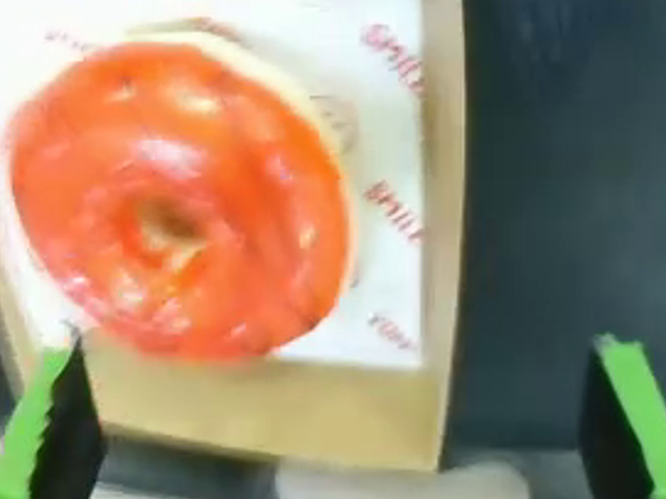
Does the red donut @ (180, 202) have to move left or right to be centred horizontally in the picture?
Right
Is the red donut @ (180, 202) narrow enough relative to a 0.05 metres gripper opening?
No
